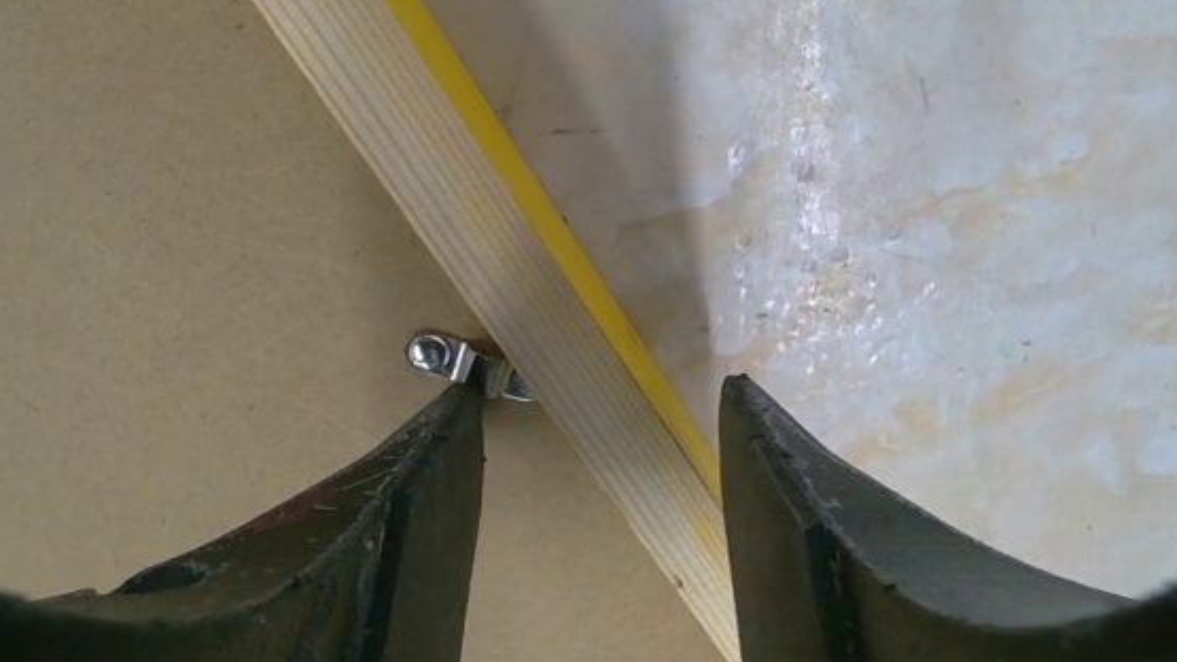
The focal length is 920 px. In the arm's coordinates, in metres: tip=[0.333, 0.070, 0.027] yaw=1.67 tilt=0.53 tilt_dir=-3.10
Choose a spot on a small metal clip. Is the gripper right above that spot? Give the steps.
Small metal clip: pixel (440, 353)
Spot straight below the gripper: (600, 395)
Error right in the picture ≈ -0.027 m
Error up in the picture ≈ 0.004 m
Picture right, in the arm's axes = (cos(yaw), sin(yaw)) = (cos(1.67), sin(1.67)) = (-0.099, 0.995)
Picture up, in the arm's axes = (-sin(yaw), cos(yaw)) = (-0.995, -0.099)
Move = error right × picture right + error up × picture up = -0.027 × (-0.099, 0.995) + 0.004 × (-0.995, -0.099) = (-0.001, -0.027) m
New position = tip + move = (0.333, 0.070) + (-0.001, -0.027) = (0.332, 0.043) m
Distance to move = √((-0.001)² + (-0.027)²) = 0.027 m
Lined up (within 0.02 m)? 0.027 ≥ 0.02, so no
